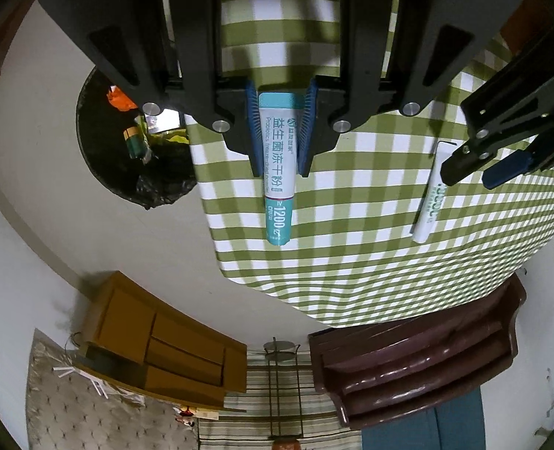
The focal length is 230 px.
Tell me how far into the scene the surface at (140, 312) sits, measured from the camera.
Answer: 112.0 cm.
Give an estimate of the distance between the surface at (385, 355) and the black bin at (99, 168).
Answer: Just about 194.3 cm.
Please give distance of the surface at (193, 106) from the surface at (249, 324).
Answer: About 168.9 cm, straight-line.
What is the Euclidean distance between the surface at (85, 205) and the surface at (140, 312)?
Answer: About 69.9 cm, straight-line.
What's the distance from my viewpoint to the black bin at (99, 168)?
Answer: 24.1 cm from the camera.
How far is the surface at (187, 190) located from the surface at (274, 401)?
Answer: It's about 206.1 cm.
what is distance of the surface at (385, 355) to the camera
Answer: Its depth is about 141.9 cm.
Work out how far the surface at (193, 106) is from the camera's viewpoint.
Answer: Maybe 6.5 cm.
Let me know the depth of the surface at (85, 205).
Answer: Close to 81.1 cm.
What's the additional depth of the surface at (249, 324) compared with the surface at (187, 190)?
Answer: Roughly 128.9 cm farther from the camera.
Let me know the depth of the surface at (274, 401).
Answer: That's 157.2 cm.
